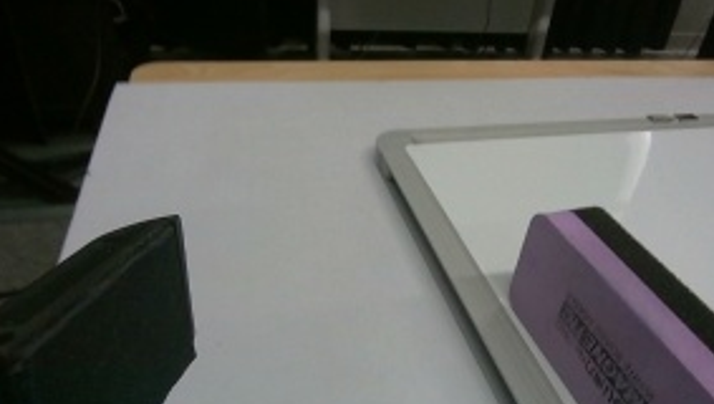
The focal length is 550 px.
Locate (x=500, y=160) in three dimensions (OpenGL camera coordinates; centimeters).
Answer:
(9.1, 2.6, -33.8)

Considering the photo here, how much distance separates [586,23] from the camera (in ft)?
7.791

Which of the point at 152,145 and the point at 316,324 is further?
the point at 152,145

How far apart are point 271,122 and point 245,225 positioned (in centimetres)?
11.7

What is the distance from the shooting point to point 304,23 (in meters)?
1.958

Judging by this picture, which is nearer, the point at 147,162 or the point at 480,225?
the point at 480,225

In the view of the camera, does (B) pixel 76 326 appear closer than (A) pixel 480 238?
Yes

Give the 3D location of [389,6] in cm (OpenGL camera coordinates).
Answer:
(10.8, 62.1, -175.7)

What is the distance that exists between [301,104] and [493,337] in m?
0.248

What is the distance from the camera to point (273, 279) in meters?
0.254

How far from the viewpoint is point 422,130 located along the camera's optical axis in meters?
0.364

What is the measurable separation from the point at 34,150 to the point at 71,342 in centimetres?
161.4

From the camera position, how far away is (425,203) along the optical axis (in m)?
0.294

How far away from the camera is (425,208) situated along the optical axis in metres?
0.289

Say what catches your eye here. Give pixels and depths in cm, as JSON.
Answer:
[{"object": "eraser", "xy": [642, 369], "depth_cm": 15.7}]

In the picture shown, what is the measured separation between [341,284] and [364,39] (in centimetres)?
179.4

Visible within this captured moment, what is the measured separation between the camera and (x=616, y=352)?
6.62 inches

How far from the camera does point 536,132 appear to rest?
1.216 ft
